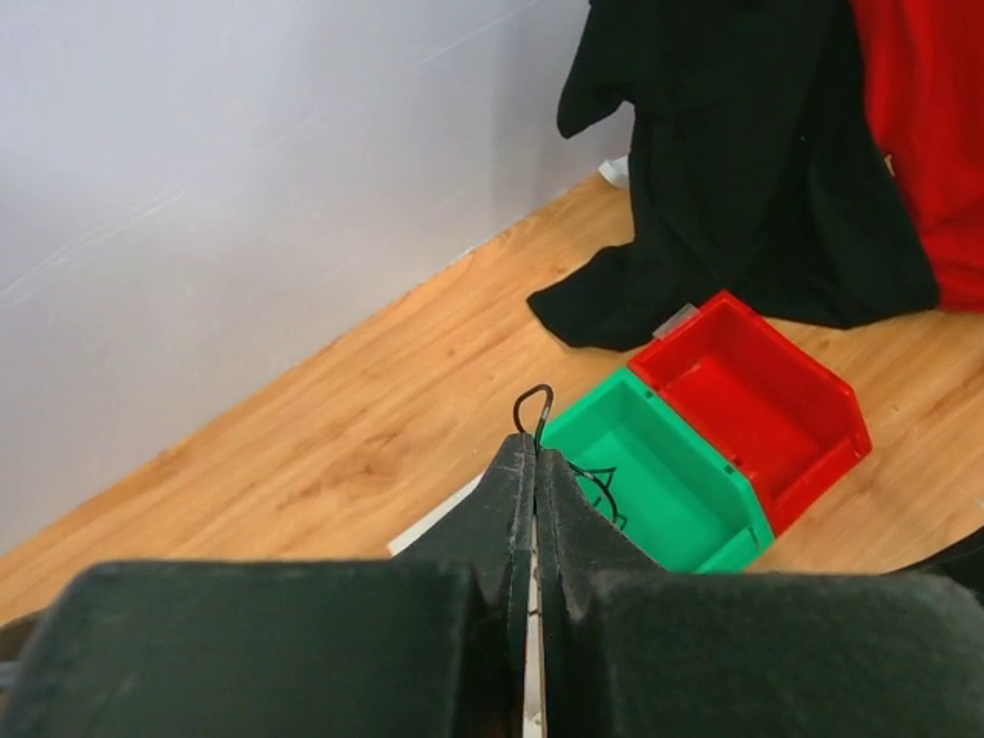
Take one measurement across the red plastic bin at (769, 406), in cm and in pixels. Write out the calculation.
True size ≈ 18.0 cm
Edge pixels: (689, 319), (833, 483)
Size in pixels = sqrt((833 - 689)^2 + (483 - 319)^2) = 218 px
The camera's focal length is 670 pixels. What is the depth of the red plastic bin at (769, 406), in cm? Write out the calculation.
Distance = focal length * true size / size in pixels = 670 * 18.0 / 218 = 55.3 cm
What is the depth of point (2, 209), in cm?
42.7
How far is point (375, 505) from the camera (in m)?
0.604
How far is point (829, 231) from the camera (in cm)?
61.7
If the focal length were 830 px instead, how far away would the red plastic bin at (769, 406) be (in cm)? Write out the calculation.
Distance = focal length * true size / size in pixels = 830 * 18.0 / 218 = 68.5 cm
